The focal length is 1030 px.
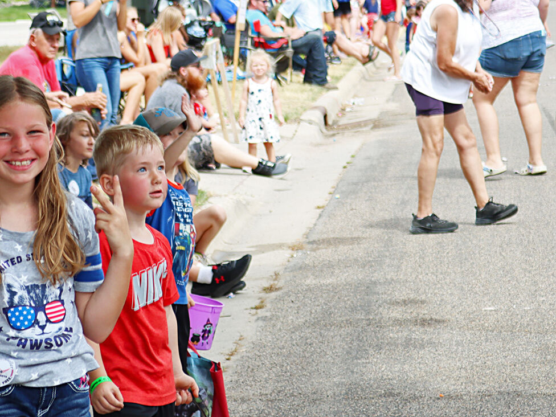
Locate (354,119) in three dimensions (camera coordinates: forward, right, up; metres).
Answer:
(15.30, 1.14, 1.33)

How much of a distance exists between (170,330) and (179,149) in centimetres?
148

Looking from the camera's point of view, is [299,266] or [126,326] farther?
[299,266]

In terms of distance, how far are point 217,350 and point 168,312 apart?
245 cm

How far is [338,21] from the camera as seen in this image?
73.3 ft

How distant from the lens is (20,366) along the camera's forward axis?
8.99ft

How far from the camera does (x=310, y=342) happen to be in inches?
225

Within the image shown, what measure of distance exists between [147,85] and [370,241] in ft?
16.1

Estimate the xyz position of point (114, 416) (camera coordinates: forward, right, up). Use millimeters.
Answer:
(3125, -500, -634)

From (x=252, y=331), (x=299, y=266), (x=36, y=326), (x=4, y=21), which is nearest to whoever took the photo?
(x=36, y=326)

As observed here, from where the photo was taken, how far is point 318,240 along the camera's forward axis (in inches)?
319

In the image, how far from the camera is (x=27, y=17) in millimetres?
35773

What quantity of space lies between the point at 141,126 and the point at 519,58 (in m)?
6.48

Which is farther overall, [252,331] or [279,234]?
[279,234]

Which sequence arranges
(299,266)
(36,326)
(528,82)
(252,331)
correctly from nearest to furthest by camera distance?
(36,326) → (252,331) → (299,266) → (528,82)

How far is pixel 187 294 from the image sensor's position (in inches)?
166

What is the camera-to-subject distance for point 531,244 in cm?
739

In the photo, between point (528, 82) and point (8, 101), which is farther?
point (528, 82)

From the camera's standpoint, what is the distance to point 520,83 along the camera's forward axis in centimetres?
944

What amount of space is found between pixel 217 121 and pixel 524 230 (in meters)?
5.88

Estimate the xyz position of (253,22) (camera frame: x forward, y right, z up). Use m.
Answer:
(16.39, -0.39, 2.97)

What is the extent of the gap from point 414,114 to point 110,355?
12695 millimetres

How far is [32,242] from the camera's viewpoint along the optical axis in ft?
9.21
